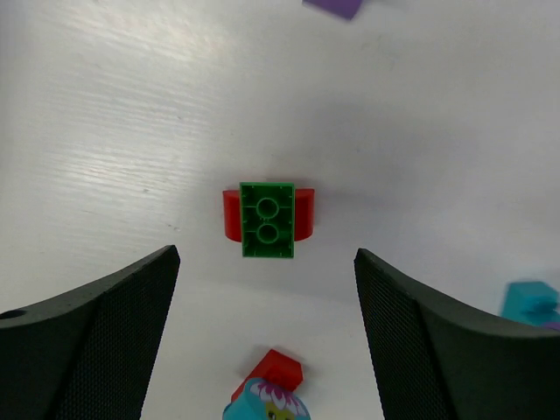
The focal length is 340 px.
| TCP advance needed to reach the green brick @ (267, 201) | 5.1cm |
